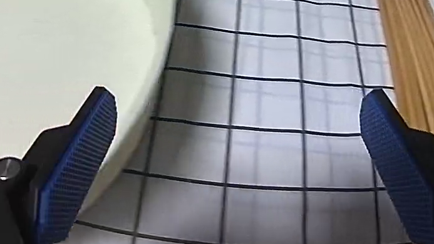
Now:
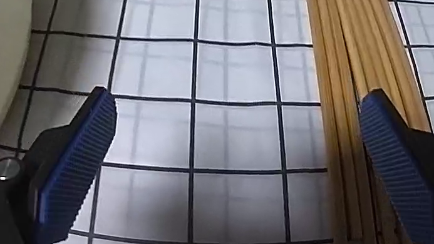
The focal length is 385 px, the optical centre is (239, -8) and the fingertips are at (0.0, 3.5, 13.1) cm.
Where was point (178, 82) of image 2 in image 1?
[287, 116]
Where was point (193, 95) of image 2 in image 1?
[302, 127]
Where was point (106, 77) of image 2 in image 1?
[227, 110]
